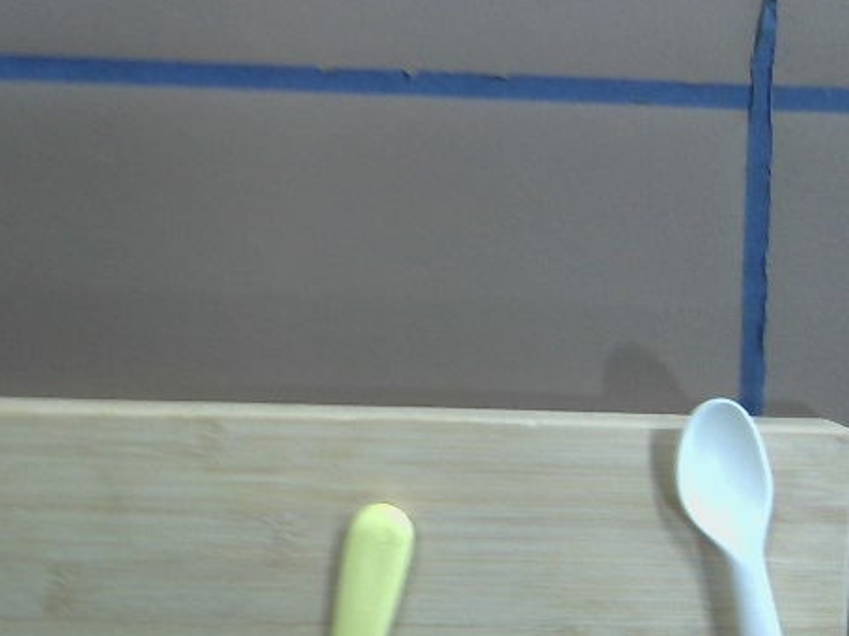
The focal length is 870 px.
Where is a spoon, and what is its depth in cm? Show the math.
Position in the image: (375, 560)
Opposite edges: (338, 584), (399, 595)
Span in the image = √((399 − 338)² + (595 − 584)²) = 62 px
True span ≈ 2.1 cm
Depth = focal length × true span ÷ span in the image = 870 × 2.1 ÷ 62 = 29.5 cm
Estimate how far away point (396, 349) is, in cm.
32.3
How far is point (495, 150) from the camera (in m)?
0.326
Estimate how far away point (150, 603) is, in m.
0.302
